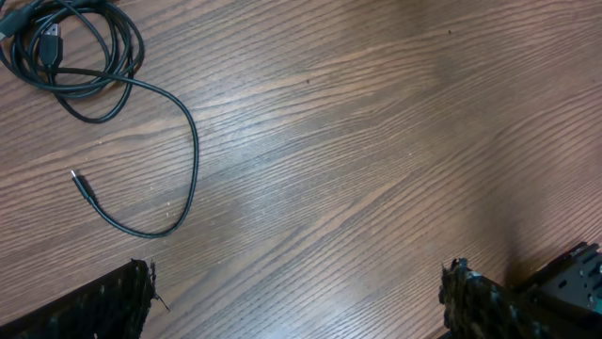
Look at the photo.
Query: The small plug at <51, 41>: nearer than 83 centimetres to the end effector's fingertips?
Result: yes
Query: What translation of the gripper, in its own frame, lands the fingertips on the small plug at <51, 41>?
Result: left 23.6 centimetres, then up 5.5 centimetres, then forward 23.8 centimetres
